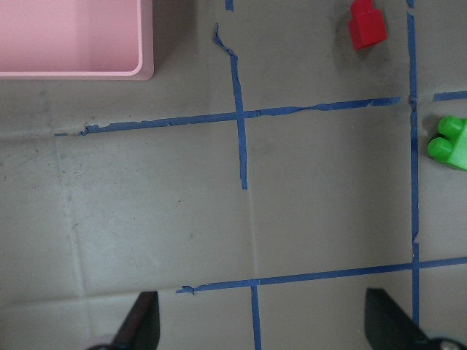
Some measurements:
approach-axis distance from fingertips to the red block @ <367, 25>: 277 millimeters
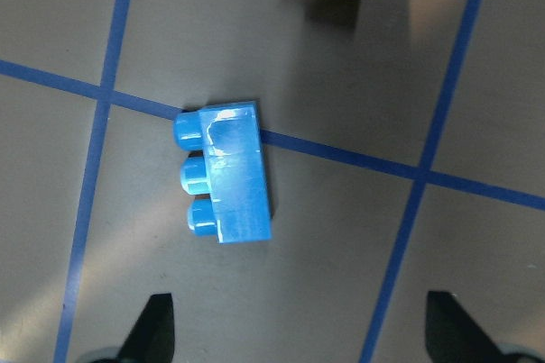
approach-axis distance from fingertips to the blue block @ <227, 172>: 122 millimeters
